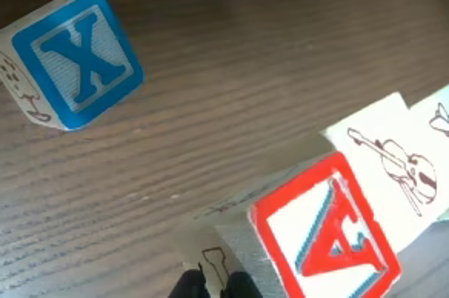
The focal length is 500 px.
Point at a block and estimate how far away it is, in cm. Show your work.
Location: (62, 57)
Endpoints: (36, 11), (96, 117)
Size in the image = √((96 - 36)² + (117 - 11)²) = 122 px
Real size ≈ 3.2 cm
Depth = focal length · real size / size in the image = 500 · 3.2 / 122 = 13.1 cm
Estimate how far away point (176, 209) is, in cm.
19.9
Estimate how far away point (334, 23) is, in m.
0.25
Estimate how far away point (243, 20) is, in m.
0.21
